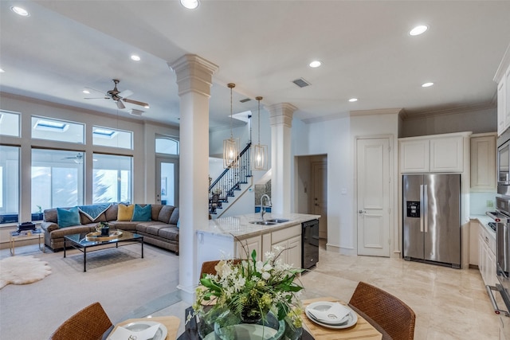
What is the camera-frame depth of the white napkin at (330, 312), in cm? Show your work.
Edge pixels: (305, 311), (349, 314)
True size parallel to the image plane ≈ 23.7 cm
Apparent size = √((349 − 305)² + (314 − 311)²) = 44 px
Focal length ≈ 250 px
Depth = focal length × true size ÷ apparent size = 250 × 23.7 ÷ 44 = 134.7 cm
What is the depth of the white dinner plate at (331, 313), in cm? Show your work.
Edge pixels: (304, 312), (357, 318)
True size parallel to the image plane ≈ 28.3 cm
Apparent size = √((357 − 304)² + (318 − 312)²) = 53 px
Depth = focal length × true size ÷ apparent size = 250 × 28.3 ÷ 53 = 133.5 cm
